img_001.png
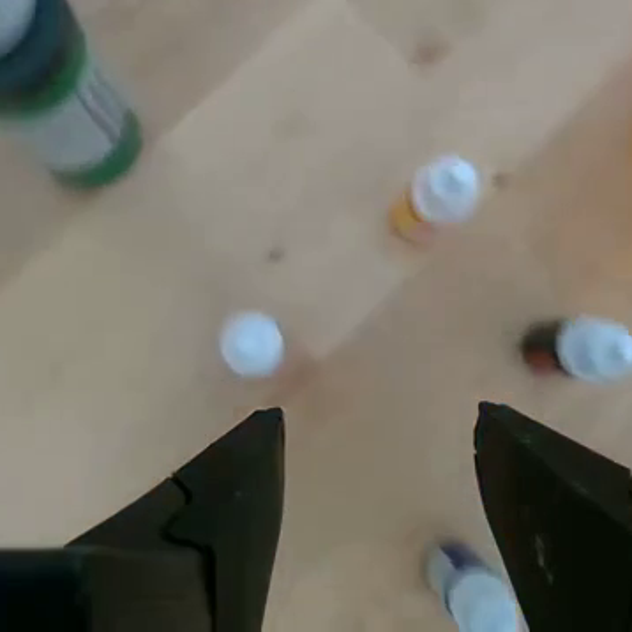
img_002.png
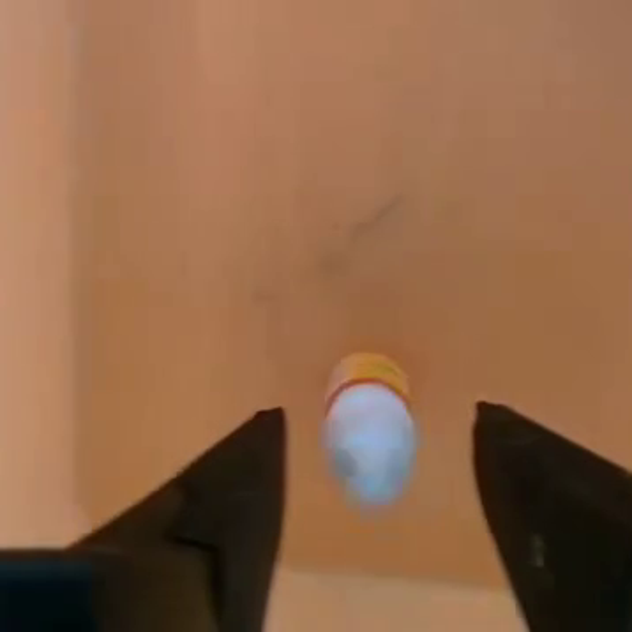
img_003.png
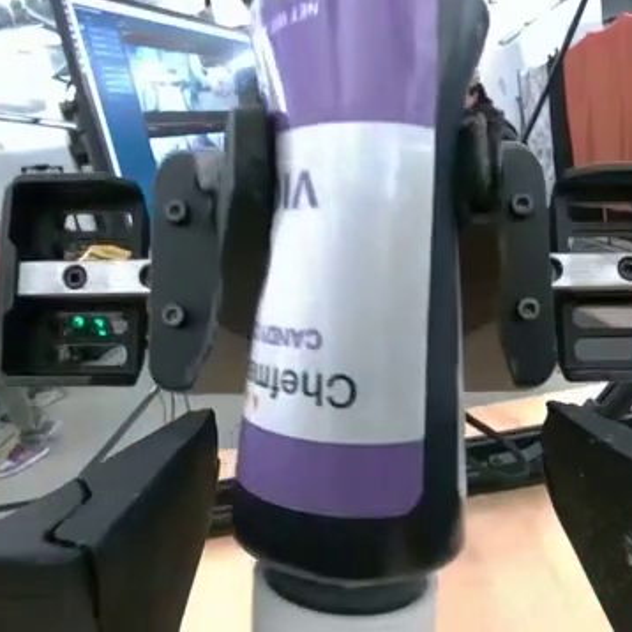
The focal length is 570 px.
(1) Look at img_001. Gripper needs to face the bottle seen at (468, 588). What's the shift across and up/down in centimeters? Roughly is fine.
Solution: right: 3; down: 8
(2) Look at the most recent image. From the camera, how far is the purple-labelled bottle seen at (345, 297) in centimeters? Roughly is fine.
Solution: 8
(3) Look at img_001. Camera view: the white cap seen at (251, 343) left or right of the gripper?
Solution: left
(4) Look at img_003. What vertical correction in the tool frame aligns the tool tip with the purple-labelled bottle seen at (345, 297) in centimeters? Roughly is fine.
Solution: up: 3
